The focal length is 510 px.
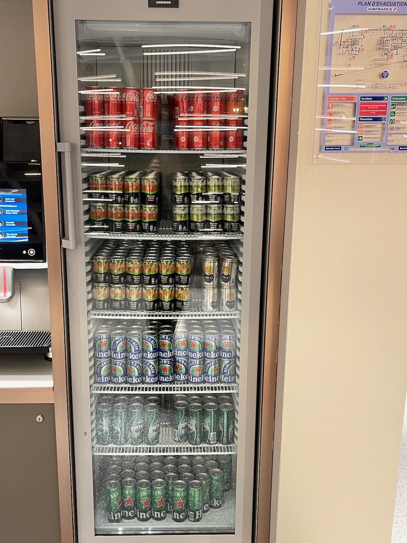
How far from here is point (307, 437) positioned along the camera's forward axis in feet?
6.10

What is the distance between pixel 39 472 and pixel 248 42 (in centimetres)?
176

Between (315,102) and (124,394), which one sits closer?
(315,102)

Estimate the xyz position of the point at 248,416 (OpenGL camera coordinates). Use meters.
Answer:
(0.17, -0.56, -1.98)

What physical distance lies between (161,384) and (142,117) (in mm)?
1068

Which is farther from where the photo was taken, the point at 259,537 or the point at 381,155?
the point at 259,537

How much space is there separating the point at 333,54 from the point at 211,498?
5.86 ft

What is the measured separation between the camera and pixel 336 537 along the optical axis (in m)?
1.94

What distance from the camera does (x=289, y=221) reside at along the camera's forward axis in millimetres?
1751

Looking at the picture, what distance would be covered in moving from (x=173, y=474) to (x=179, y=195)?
1.17 m

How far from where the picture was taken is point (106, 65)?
1861mm

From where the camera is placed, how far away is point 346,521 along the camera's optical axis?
1.93 metres

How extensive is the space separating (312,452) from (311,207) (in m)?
0.88

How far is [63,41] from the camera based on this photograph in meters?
1.67

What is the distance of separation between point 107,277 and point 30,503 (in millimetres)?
937

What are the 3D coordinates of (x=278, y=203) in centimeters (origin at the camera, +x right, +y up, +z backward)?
(26, 23, -178)

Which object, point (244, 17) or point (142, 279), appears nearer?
point (244, 17)

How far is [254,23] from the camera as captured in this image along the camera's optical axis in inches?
66.9

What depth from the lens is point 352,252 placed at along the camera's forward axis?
174 cm

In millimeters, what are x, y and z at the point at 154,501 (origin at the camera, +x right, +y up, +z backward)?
(-210, -972, -2152)

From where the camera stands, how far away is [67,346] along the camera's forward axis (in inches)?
74.5
